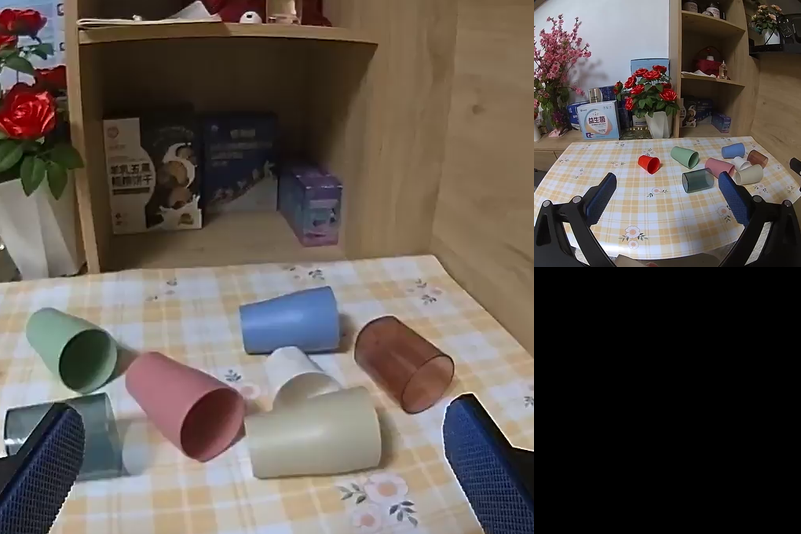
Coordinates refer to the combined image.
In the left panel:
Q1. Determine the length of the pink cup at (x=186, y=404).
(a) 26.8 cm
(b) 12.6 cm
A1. (b) 12.6 cm

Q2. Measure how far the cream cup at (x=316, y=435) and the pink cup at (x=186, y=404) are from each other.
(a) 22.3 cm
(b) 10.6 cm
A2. (b) 10.6 cm

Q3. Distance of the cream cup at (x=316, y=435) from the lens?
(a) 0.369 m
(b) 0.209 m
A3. (a) 0.369 m

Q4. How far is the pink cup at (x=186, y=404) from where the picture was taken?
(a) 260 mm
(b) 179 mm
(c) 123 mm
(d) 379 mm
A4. (d) 379 mm

